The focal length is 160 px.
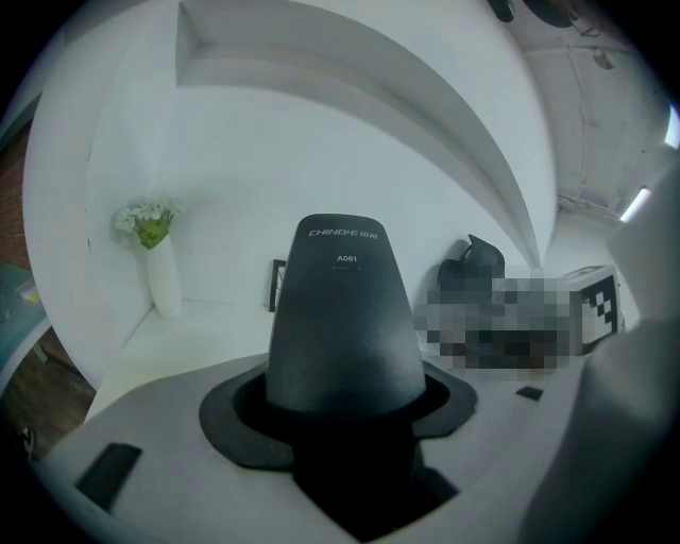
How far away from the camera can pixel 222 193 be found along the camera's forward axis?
0.293 metres

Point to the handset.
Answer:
(345, 319)

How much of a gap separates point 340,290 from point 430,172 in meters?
0.607

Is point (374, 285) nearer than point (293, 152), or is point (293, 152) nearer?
point (374, 285)

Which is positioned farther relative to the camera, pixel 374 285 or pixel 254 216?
pixel 254 216

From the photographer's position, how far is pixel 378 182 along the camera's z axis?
42.0cm

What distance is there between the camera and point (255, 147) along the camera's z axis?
282 mm

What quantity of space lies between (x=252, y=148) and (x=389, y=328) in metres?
0.429

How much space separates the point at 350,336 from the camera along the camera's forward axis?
0.075 meters

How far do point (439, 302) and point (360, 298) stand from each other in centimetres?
71.0

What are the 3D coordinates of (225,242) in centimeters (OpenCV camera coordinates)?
(-27.7, -6.7, 33.5)

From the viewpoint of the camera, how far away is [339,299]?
0.281 feet

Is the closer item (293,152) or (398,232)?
(293,152)

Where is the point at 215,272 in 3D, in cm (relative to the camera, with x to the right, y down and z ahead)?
(-32.0, 0.5, 34.7)

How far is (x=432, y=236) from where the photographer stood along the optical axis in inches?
22.79

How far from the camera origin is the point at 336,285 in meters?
0.091

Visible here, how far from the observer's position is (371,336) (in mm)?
75

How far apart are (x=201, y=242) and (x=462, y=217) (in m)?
0.960
